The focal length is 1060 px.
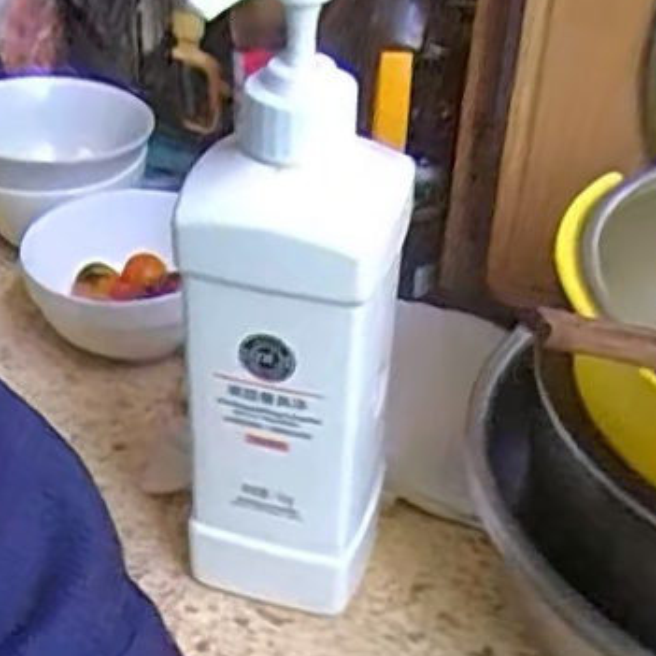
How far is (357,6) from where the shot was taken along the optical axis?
59.3 centimetres

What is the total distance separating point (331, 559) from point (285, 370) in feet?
0.34

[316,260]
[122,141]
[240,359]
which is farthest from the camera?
[122,141]

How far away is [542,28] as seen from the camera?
1.933ft

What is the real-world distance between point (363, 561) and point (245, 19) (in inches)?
13.52

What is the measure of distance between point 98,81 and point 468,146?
274 mm

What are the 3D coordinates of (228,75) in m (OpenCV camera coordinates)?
(-0.066, -0.166, 0.710)

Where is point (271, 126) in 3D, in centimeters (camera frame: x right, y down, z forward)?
(-2.0, -7.1, 37.9)

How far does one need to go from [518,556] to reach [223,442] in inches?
5.08

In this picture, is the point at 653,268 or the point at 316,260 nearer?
the point at 316,260

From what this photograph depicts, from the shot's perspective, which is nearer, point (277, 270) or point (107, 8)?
point (277, 270)

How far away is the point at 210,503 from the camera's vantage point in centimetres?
47.2

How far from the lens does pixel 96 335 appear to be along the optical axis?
2.041 feet

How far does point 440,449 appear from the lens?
560 mm

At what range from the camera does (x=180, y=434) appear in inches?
24.84

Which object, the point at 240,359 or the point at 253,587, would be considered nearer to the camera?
the point at 240,359

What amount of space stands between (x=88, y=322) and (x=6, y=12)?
0.28 m

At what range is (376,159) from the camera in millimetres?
420

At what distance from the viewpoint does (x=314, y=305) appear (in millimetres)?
390

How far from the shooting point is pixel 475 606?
51.0 centimetres

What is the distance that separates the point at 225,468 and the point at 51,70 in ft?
1.45

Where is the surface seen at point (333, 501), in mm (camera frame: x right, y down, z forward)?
(2, 74, 451)

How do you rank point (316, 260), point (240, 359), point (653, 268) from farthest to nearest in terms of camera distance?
point (653, 268) → point (240, 359) → point (316, 260)
